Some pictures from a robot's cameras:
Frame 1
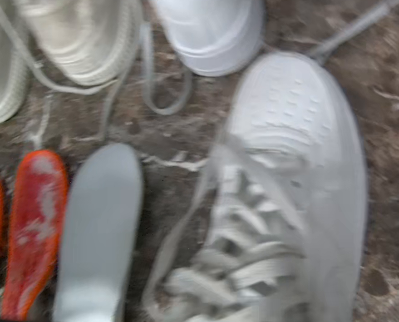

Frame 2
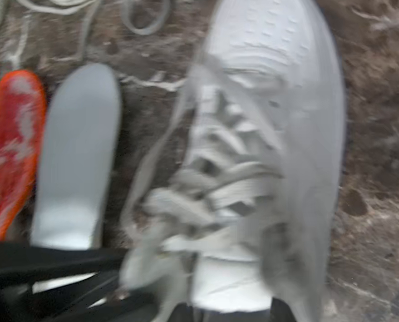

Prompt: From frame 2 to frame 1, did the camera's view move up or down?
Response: Up.

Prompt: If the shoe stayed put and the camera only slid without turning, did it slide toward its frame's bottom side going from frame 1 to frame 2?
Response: Yes.

